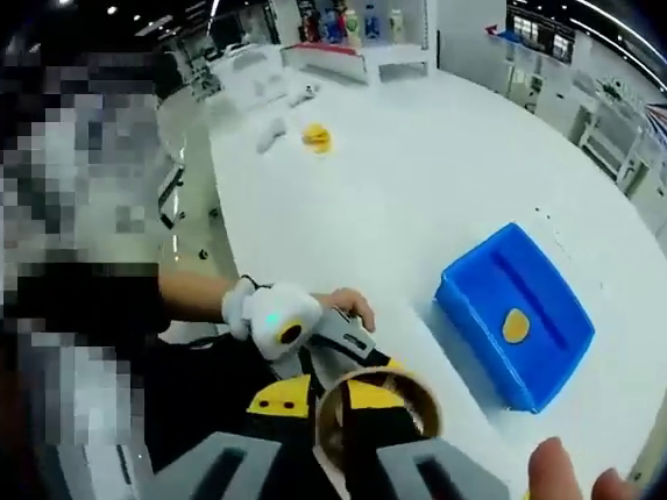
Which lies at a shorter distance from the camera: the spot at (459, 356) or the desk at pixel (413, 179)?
The spot at (459, 356)
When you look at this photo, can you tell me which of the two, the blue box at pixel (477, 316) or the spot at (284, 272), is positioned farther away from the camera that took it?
The spot at (284, 272)
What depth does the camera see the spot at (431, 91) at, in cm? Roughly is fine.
77 cm
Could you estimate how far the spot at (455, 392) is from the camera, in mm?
259 mm
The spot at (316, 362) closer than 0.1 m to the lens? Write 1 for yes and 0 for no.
0
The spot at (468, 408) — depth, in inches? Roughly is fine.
10 in
